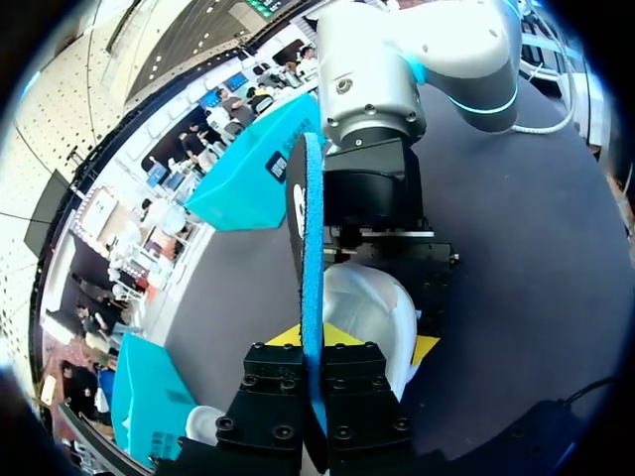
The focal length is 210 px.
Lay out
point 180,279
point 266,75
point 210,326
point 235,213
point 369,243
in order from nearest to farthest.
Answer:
point 369,243, point 210,326, point 235,213, point 180,279, point 266,75

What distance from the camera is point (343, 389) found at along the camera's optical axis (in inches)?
2.48

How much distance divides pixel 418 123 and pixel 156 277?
14.798 ft

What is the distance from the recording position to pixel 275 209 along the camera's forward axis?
40.7 centimetres

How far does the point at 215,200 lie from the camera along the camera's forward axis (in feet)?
1.31

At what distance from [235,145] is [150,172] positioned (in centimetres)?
533.3

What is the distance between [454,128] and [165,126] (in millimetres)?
6547

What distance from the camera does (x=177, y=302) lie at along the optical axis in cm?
245.1

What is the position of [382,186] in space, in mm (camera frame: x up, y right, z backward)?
(30, 36, -106)

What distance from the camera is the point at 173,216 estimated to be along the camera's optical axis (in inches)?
113.66

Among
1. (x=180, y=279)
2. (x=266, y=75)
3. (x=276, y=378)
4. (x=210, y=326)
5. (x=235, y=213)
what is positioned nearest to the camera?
(x=276, y=378)

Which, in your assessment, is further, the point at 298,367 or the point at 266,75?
the point at 266,75

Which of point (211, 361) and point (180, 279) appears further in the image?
point (180, 279)

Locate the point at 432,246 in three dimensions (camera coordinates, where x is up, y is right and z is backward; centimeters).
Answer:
(-0.2, 7.9, -12.7)

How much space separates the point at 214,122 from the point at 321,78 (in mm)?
5367

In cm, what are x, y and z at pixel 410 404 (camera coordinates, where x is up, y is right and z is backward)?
(-15.3, 9.0, -14.0)

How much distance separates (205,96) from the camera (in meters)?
4.55

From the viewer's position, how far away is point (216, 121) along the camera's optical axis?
402.0 centimetres

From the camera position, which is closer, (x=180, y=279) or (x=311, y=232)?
(x=311, y=232)

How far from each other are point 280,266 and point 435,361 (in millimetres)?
272

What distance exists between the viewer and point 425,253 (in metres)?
0.13

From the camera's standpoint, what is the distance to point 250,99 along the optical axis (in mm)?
3447

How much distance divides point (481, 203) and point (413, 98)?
165 mm
